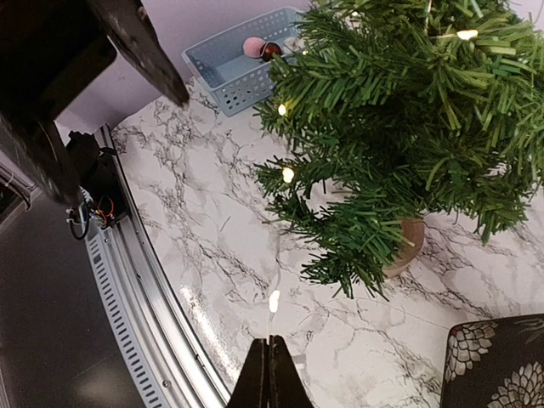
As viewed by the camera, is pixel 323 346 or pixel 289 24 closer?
pixel 323 346

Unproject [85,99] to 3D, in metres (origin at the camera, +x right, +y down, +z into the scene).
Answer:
(-0.436, -0.250, 0.592)

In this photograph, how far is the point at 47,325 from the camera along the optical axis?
417 mm

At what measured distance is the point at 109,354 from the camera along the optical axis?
375mm

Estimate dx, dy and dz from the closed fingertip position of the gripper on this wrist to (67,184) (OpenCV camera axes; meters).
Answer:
(-0.065, -0.058, -0.013)

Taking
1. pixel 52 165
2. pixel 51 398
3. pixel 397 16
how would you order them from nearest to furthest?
pixel 52 165
pixel 397 16
pixel 51 398

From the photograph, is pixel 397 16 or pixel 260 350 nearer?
pixel 260 350

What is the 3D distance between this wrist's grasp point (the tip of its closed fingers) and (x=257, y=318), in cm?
28.9

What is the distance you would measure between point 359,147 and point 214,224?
32.8 centimetres

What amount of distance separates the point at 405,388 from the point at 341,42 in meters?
0.368

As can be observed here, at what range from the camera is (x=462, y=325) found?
275 millimetres

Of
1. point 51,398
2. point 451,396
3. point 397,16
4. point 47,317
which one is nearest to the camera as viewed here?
point 397,16

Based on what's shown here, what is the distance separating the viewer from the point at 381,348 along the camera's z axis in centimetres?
31.2

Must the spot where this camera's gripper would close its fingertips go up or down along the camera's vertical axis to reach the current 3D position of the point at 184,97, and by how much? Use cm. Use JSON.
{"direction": "up", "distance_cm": 8.4}

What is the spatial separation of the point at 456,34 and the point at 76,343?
0.592 metres

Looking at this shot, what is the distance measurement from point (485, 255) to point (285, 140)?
375 millimetres

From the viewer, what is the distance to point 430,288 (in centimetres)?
33.2

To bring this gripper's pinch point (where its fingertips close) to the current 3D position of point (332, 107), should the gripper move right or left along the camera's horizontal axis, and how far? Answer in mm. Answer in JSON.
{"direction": "right", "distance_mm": 35}

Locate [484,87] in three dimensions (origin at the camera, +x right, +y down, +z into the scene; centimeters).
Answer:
(8.6, -4.5, 8.7)

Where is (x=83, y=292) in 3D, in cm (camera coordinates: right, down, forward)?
(-32.3, 16.2, 43.7)

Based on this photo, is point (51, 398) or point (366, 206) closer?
point (366, 206)

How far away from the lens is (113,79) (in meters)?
0.604

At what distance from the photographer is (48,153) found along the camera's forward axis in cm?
9.2

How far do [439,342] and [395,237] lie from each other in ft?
0.835

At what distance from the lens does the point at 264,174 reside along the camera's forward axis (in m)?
0.265

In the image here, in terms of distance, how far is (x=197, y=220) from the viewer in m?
0.459

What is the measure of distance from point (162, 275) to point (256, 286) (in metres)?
0.150
